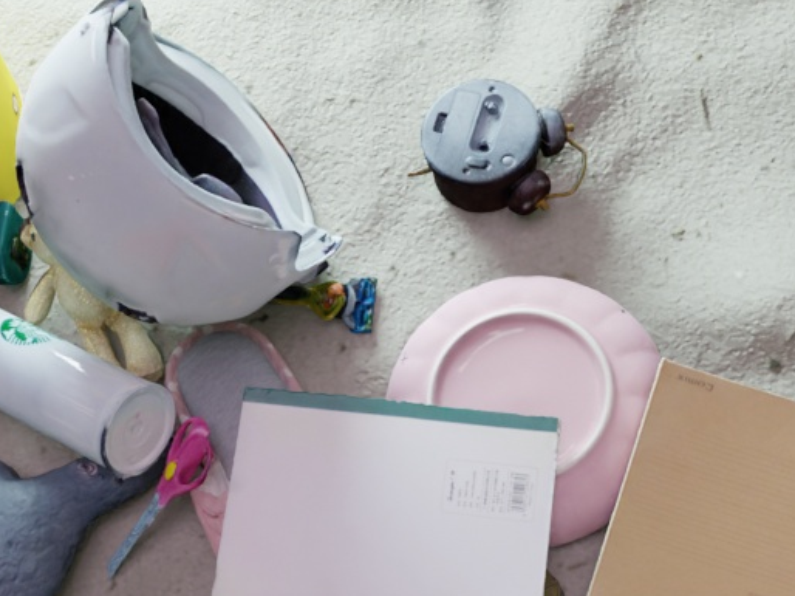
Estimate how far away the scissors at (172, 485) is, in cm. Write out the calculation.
Edges: (193, 417), (111, 578)
Actual size across the view ≈ 12.3 cm
Size in the image = sqrt((193 - 111)^2 + (578 - 417)^2) = 181 px
Focal length ≈ 1420 px
Depth = focal length * actual size / size in the image = 1420 * 12.3 / 181 = 96.5 cm
